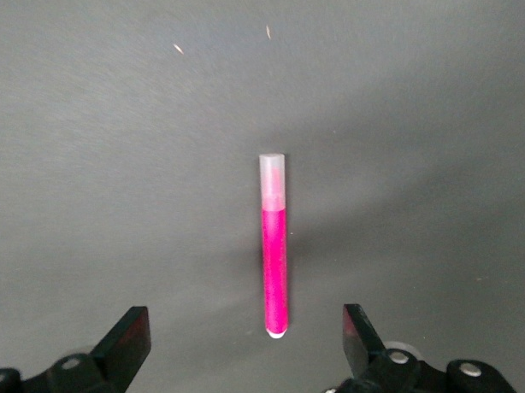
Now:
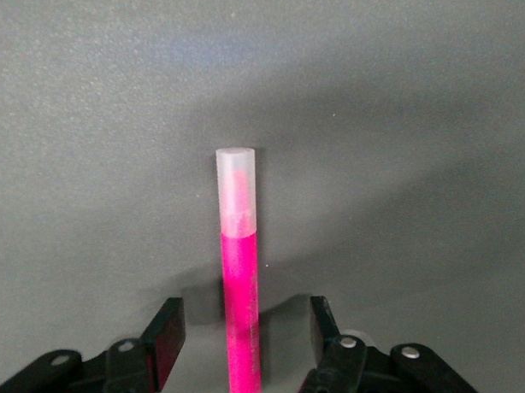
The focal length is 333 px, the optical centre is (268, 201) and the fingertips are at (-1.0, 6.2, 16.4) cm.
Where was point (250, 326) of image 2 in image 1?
[281, 274]
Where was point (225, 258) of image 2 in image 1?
[264, 225]
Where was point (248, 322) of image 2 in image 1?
[280, 270]
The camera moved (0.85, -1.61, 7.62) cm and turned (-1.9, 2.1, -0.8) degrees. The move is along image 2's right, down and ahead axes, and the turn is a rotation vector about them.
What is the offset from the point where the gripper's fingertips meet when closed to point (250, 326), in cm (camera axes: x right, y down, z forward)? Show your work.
Match in image 1: (281, 274)
Lens distortion: small
Corrected for the turn = (281, 274) rotated by (1.9, -2.1, 0.8) degrees = (268, 263)
Disparity in y = 263 - 326 = -63 px
Pixels from centre = 263 - 201 = 62 px
Depth = (focal length * move down - pixels from centre * move ahead) / disparity = (333 * (-1.61) - 62 * 7.62) / (-63) = (-536.13 - 472.44) / (-63) = -1008.57 / (-63) = 16.0 cm
Right of the camera = (x - centre x) * depth / focal length = (250 - 268) * 16.0 / 333 = -0.9 cm
Down from the camera = (y - centre y) * depth / focal length = (326 - 201) * 16.0 / 333 = 6.0 cm
Offset = (right, down, depth) - fingertips = (-0.9, 6.0, 16.0) - (-1.0, 6.2, 16.4) = (0.1, -0.2, -0.4) cm
Between the fingers? yes
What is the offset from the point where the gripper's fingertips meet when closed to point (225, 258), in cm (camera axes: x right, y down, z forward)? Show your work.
Match in image 1: (264, 225)
Lens distortion: small
Corrected for the turn = (264, 225) rotated by (1.9, -2.1, 0.8) degrees = (252, 214)
Disparity in y = 214 - 258 = -44 px
Pixels from centre = 214 - 201 = 13 px
Depth = (focal length * move down - pixels from centre * move ahead) / disparity = (333 * (-1.61) - 13 * 7.62) / (-44) = (-536.13 - 99.06) / (-44) = -635.19 / (-44) = 14.4 cm
Right of the camera = (x - centre x) * depth / focal length = (225 - 268) * 14.4 / 333 = -1.9 cm
Down from the camera = (y - centre y) * depth / focal length = (258 - 201) * 14.4 / 333 = 2.5 cm
Offset = (right, down, depth) - fingertips = (-1.9, 2.5, 14.4) - (-1.0, 6.2, 16.4) = (-0.9, -3.7, -2.0) cm
Between the fingers? no
